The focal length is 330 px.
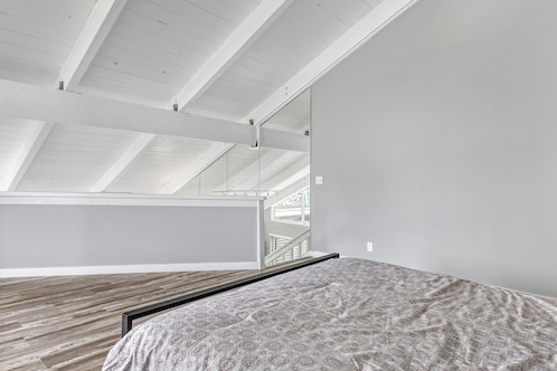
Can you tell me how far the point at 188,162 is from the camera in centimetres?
579

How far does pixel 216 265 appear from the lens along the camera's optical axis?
13.4 feet

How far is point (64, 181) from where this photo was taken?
4901mm

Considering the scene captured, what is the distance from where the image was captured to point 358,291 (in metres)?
1.58

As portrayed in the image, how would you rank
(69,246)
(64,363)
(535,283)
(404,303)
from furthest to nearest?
1. (69,246)
2. (535,283)
3. (64,363)
4. (404,303)

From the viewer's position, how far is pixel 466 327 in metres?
1.25

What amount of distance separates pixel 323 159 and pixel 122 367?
3720 millimetres

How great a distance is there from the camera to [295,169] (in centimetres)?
750

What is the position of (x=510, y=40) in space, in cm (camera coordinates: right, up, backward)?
(206, 130, -306)

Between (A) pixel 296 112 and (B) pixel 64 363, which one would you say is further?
(A) pixel 296 112

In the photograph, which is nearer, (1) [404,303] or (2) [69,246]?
(1) [404,303]

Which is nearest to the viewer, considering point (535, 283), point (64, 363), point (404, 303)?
point (404, 303)

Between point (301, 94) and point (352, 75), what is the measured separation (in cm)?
90

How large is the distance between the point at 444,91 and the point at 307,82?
1743mm

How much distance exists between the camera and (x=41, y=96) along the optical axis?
10.1ft

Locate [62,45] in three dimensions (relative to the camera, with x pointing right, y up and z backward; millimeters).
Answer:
(-2059, 1334, -2917)

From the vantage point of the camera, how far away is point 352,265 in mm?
2029

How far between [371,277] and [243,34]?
2778 mm

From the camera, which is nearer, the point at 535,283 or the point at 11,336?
the point at 11,336

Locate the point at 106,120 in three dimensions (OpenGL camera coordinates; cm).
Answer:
(-192, 73, -348)

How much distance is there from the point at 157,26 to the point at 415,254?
11.7ft

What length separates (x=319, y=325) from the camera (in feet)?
3.89

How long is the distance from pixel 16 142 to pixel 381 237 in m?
4.58
